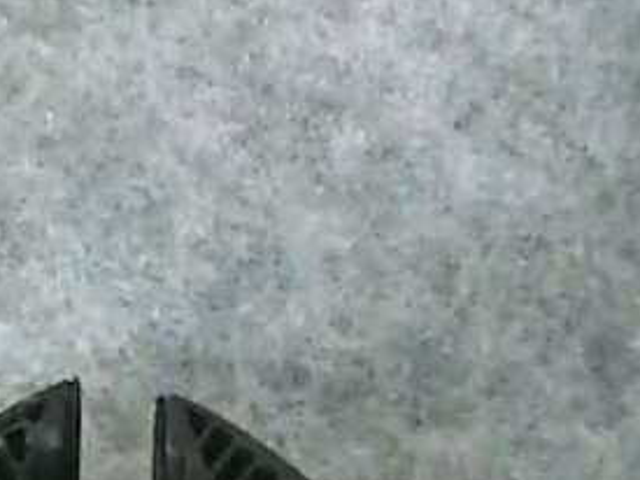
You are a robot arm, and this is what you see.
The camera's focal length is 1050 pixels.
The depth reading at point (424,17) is 15.0 cm.
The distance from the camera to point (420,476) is 14.2 cm.
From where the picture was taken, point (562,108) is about 15.1 cm away.
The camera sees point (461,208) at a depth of 14.7 cm.
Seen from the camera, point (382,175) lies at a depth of 14.6 cm.
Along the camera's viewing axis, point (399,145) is 14.7 cm out.
